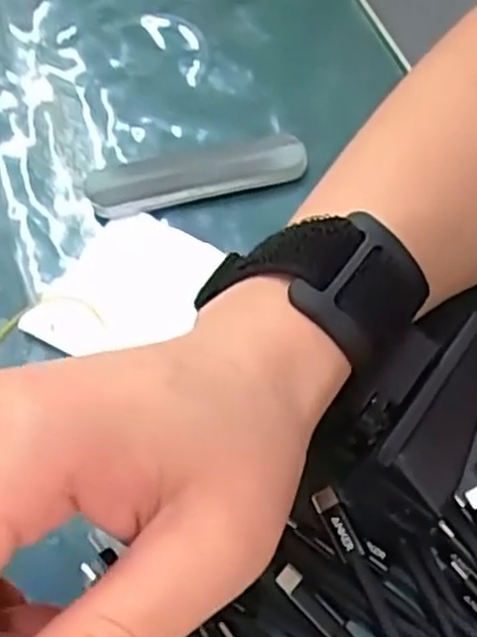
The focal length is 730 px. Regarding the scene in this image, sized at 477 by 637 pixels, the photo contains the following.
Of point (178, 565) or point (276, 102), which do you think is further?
point (276, 102)

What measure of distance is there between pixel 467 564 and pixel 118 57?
0.852 ft

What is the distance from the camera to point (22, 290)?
11.53 inches

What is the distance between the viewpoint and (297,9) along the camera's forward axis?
363 millimetres

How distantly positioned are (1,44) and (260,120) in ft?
0.388

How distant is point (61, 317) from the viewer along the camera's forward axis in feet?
0.919

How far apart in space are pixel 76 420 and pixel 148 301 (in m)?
0.150

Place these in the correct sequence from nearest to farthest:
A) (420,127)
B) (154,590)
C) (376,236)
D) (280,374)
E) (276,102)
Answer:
(154,590) → (280,374) → (376,236) → (420,127) → (276,102)

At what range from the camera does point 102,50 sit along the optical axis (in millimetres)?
356

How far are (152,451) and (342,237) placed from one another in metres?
0.082

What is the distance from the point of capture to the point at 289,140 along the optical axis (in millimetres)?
314

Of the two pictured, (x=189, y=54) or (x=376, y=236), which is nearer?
(x=376, y=236)

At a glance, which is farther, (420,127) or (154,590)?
(420,127)

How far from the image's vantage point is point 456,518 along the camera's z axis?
22.0 centimetres

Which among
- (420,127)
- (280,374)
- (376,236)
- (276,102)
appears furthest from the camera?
(276,102)

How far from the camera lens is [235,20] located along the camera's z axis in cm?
36.2

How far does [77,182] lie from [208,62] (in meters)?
0.084

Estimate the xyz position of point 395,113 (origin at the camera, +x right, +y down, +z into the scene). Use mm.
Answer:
(52, -63, 251)

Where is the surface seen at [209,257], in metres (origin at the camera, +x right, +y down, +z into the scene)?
(-0.009, -0.020, 0.292)

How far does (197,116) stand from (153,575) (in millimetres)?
239

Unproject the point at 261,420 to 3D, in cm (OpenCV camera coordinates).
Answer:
(0.5, 2.3, 15.8)

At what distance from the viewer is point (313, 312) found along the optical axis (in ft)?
0.614

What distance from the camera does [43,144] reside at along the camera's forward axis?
32.8 cm
